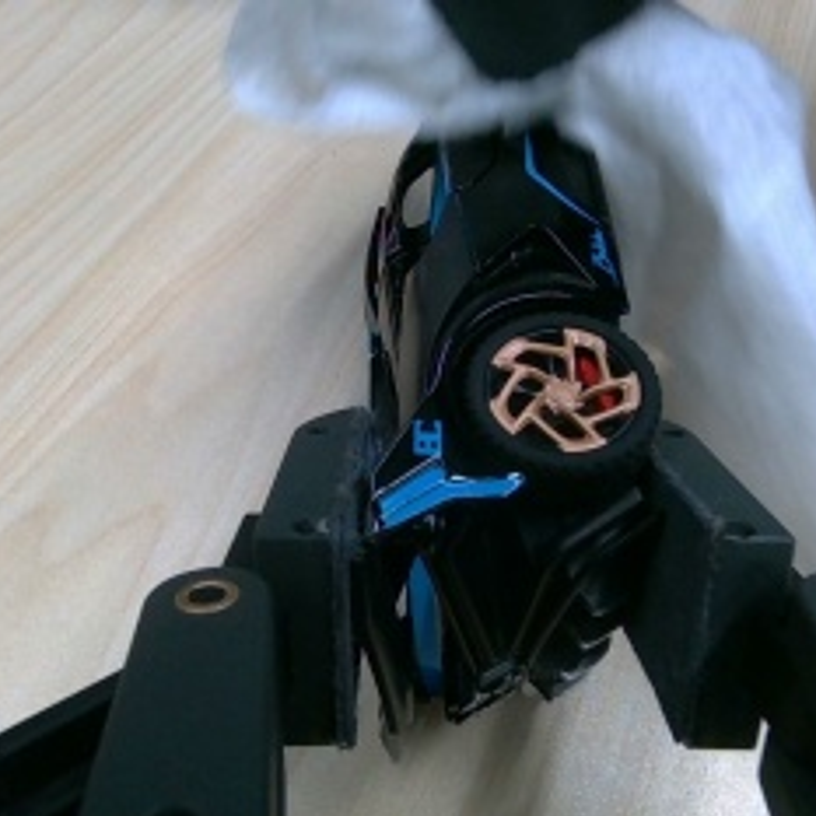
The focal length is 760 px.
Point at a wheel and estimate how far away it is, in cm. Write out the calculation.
Position in the image: (562, 393)
Opposite edges: (464, 402), (660, 402)
Span in the image = 660 - 464 = 196 px
Actual span: about 1.8 cm
Distance = focal length * actual span / span in the image = 760 * 1.8 / 196 = 7.0 cm
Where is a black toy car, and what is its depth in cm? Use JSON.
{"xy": [516, 397], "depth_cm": 7.3}
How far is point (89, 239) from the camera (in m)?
0.195
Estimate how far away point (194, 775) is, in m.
0.050
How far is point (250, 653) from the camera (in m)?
0.061
